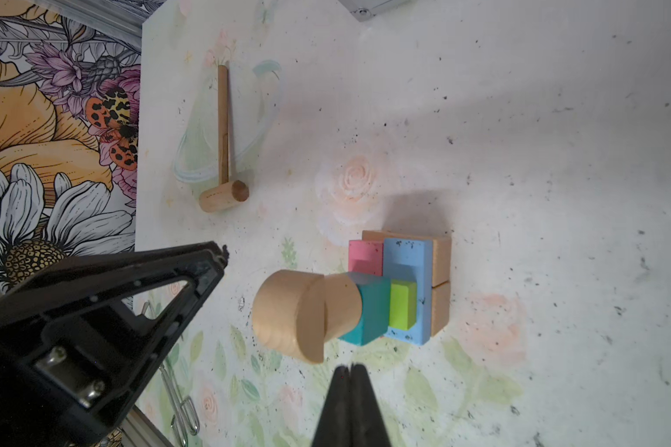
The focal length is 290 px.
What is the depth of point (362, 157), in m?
0.261
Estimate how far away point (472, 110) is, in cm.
20.6
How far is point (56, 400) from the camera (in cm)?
11.9
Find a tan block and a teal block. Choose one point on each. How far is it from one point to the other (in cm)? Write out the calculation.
Tan block: at (440, 307), depth ≈ 19.8 cm
Teal block: at (373, 287), depth ≈ 16.1 cm
Offset in the image plane ≈ 5.2 cm
Depth offset = 19.8 - 16.1 = 3.7 cm
Distance = sqrt(offset in the image plane^2 + depth offset^2) = sqrt(5.2^2 + 3.7^2) = 6.4 cm
